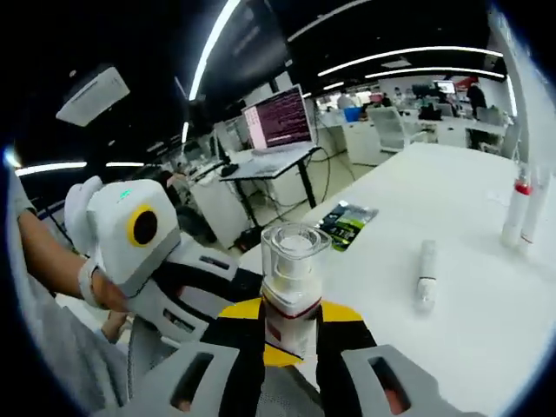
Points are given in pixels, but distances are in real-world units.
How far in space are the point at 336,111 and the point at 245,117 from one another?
258.6 cm

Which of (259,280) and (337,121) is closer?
(259,280)

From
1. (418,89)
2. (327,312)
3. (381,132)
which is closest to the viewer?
(327,312)

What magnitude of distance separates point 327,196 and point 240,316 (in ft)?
7.155

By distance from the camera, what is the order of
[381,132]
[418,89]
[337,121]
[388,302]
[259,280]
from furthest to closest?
1. [418,89]
2. [337,121]
3. [381,132]
4. [388,302]
5. [259,280]

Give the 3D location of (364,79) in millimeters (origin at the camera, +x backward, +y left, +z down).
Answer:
(-4085, -2265, -4229)

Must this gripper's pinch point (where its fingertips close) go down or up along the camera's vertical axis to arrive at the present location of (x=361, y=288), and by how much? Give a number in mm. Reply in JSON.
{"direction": "down", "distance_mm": 53}

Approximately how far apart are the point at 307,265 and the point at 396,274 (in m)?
0.243

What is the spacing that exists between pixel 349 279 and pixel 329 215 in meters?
0.207

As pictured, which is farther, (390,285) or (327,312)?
(390,285)

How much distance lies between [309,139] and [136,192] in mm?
627

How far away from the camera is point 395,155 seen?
718 mm

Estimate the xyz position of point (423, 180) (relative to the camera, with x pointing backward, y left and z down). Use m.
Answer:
(-0.462, -0.422, -0.120)

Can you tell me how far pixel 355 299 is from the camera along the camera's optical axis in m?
0.242

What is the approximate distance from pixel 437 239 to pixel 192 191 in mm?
1673

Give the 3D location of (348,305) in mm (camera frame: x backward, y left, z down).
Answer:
(-237, -85, 127)

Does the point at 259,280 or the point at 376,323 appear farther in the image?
the point at 376,323

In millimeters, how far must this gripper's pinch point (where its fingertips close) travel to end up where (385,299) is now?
169

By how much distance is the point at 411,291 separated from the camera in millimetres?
213

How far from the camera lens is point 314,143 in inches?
24.50

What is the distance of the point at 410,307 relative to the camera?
19.2 cm

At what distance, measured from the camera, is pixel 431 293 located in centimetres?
17.5

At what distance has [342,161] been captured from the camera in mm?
3269

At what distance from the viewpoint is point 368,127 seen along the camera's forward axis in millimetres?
2190

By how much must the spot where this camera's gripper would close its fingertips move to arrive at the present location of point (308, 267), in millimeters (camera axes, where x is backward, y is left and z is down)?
(45, 3, -33)

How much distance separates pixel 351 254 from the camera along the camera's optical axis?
1.059ft

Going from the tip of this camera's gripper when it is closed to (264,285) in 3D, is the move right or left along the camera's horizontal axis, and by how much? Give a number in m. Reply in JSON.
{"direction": "left", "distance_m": 0.025}
